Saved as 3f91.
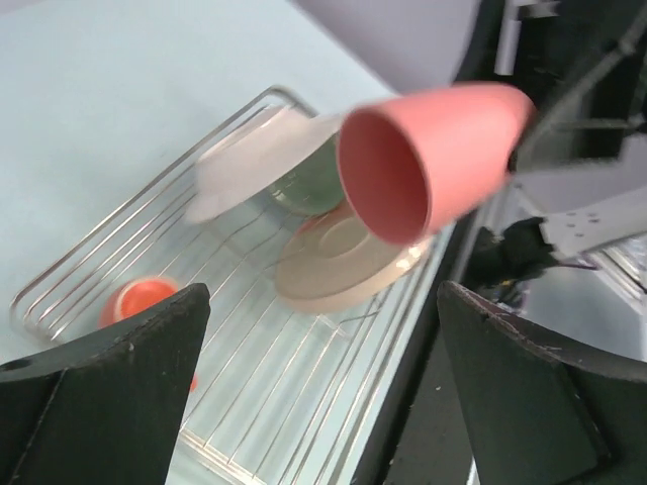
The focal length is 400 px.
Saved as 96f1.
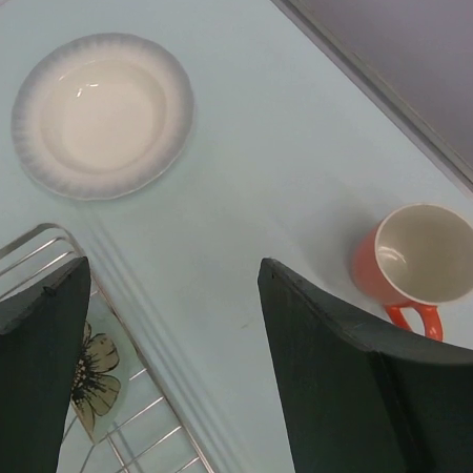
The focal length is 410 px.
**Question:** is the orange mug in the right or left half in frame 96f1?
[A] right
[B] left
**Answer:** [A] right

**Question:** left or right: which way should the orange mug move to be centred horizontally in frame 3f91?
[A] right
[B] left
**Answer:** [B] left

